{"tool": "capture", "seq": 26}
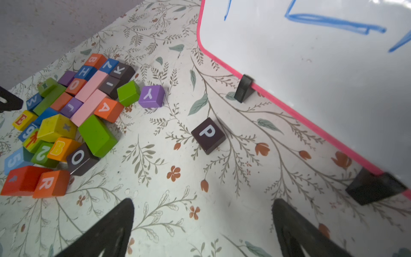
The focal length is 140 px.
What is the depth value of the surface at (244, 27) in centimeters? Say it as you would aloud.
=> Sixteen centimetres.
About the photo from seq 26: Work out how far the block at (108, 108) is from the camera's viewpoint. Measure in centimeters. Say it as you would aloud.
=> Twenty-two centimetres.
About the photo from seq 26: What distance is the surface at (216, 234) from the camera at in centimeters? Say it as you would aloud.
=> Fourteen centimetres.
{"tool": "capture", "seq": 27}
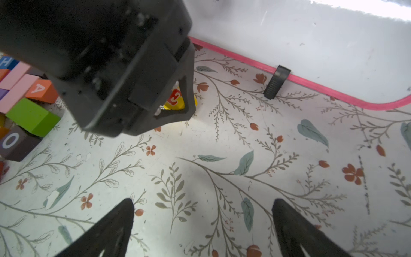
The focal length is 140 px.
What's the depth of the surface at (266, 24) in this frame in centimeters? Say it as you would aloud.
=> Fifteen centimetres.
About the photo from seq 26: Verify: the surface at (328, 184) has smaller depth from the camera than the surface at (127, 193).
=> Yes.
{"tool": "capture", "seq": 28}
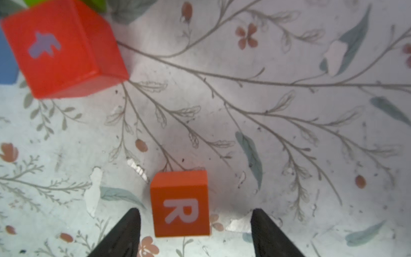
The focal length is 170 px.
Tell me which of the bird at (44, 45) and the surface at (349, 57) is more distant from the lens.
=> The surface at (349, 57).
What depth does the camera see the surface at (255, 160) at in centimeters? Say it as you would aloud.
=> Ten centimetres.
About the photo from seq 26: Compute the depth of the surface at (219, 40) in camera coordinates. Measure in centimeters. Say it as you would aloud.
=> Nineteen centimetres.
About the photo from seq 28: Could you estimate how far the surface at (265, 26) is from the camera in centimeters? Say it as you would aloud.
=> Nine centimetres.
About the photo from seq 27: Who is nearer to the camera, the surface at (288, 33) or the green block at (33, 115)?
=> The surface at (288, 33).
